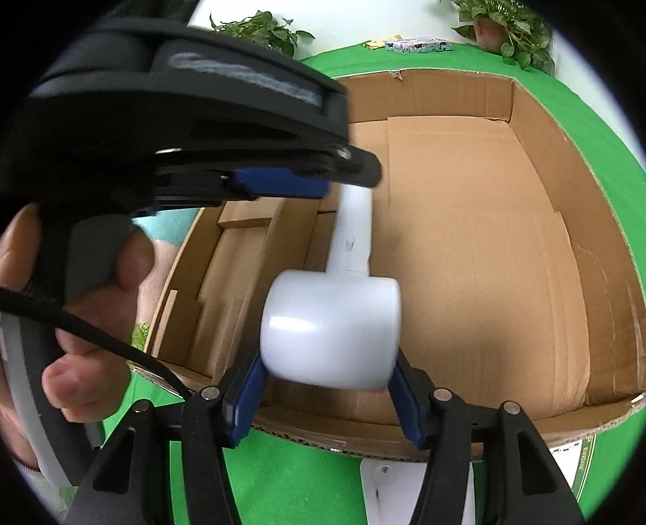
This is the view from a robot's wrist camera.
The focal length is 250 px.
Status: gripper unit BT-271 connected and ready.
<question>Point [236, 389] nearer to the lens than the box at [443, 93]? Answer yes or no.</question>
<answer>Yes.</answer>
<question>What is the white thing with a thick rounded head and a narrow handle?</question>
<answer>A white mallet</answer>
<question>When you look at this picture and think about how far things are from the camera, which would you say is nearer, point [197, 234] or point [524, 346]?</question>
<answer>Point [524, 346].</answer>
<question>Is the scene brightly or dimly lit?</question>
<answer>Brightly</answer>
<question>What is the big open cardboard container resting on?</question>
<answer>It is resting on a bright green surface.</answer>
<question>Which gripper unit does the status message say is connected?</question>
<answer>The connected gripper unit is BT-271.</answer>
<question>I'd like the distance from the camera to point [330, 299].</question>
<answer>3.7 inches.</answer>
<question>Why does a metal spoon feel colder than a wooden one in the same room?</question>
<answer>Metal conducts heat away from your hand faster than wood does.</answer>
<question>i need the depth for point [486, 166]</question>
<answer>7.0 inches.</answer>
